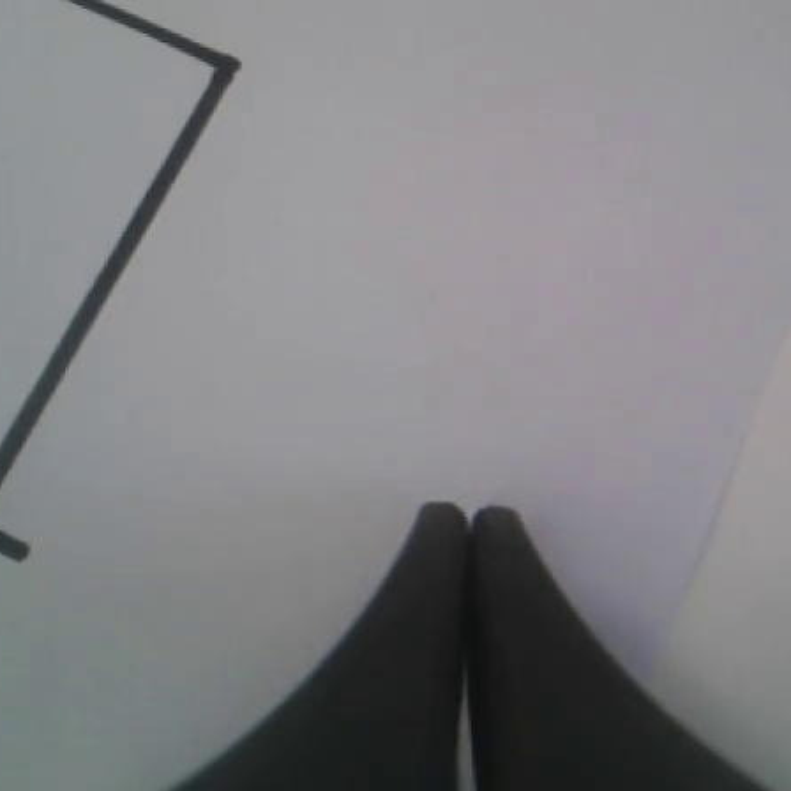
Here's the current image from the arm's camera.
Relative move from jaws to the white paper sheet seen at (535, 265)? Roughly is fine. Use a full sentence.
Answer: For the jaws to reach the white paper sheet seen at (535, 265), they need to travel 10 mm to the right, 41 mm up and 39 mm forward.
